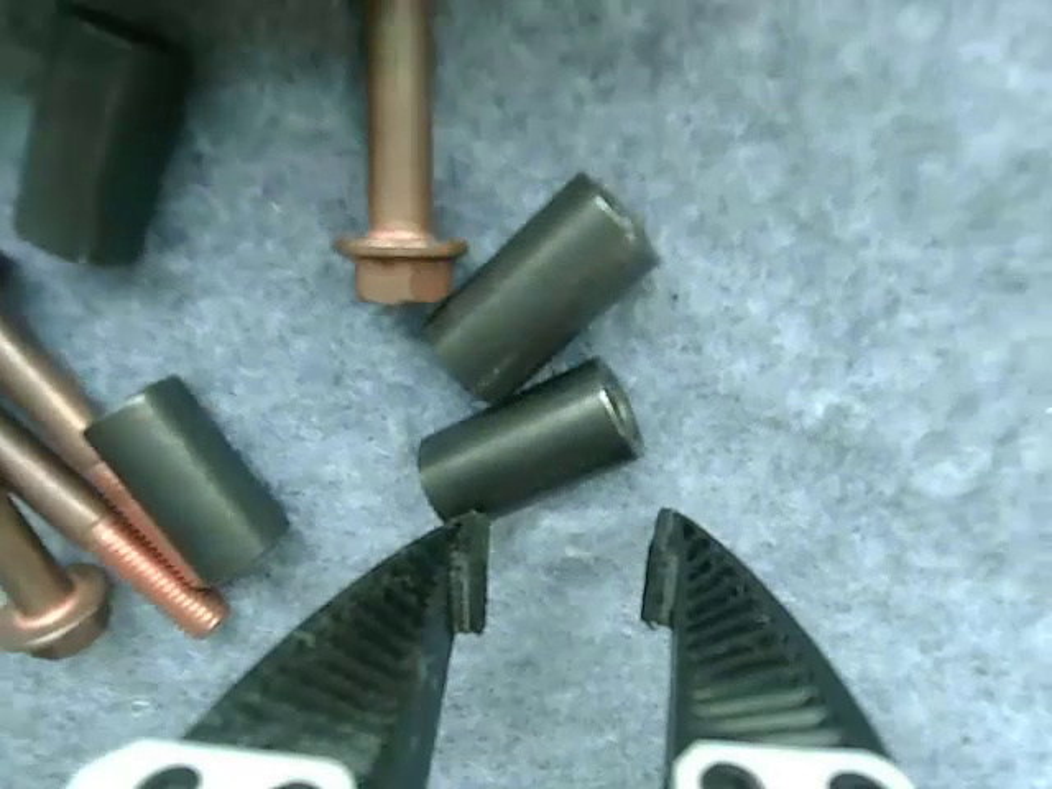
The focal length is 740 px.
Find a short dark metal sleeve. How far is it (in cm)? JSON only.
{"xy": [582, 250], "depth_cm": 10.3}
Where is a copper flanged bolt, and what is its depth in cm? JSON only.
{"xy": [56, 612], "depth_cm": 13.9}
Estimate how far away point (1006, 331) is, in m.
0.116
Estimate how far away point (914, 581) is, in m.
0.131
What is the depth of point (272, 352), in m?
0.130
